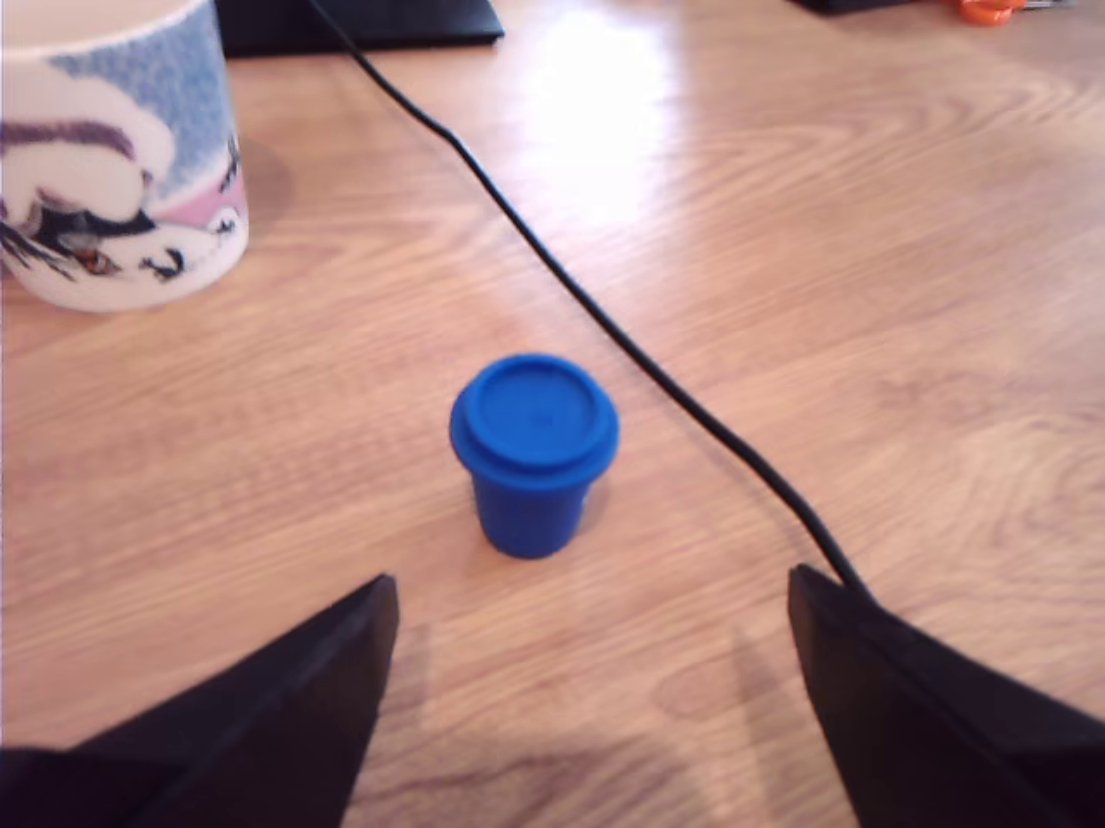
the blue coffee capsule - width - 3.2cm
distance camera to the blue coffee capsule - 15.6cm
